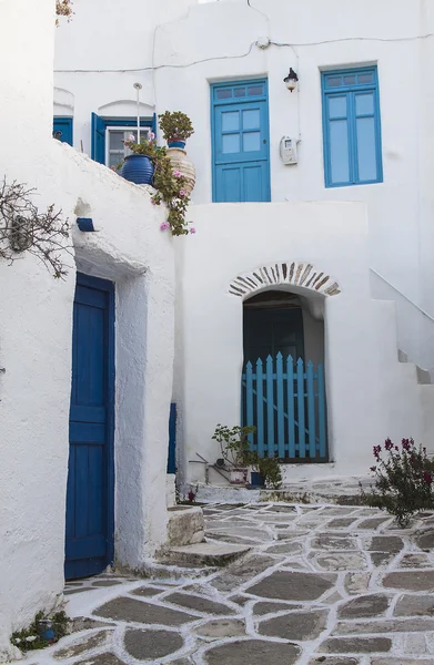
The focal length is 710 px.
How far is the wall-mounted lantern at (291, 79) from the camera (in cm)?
1049.2
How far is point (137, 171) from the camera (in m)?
5.39
